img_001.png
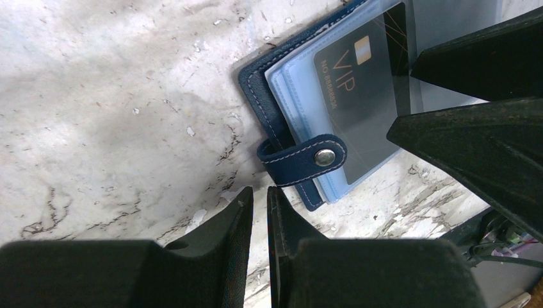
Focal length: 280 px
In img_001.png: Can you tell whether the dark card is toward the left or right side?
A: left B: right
B
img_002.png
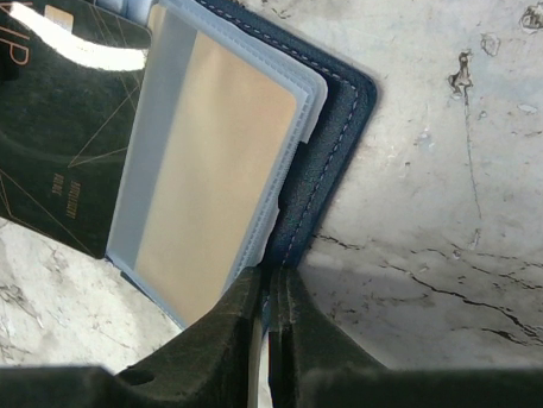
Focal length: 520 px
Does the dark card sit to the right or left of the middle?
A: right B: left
B
